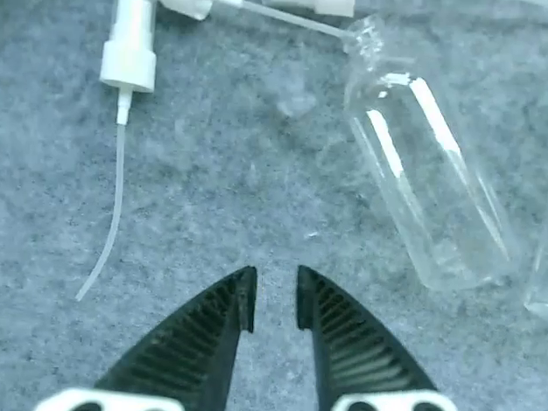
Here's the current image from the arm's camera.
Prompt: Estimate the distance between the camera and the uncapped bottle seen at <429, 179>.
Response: 18.2 cm.

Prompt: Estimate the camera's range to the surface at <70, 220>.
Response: 20.0 cm.

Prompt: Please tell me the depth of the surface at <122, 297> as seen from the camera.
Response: 20.1 cm.

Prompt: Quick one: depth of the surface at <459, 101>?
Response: 17.9 cm.

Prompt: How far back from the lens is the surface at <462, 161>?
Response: 18.1 cm.

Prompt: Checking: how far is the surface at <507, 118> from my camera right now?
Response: 17.8 cm.

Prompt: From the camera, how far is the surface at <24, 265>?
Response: 20.4 cm.

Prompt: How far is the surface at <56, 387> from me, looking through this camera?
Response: 20.8 cm.

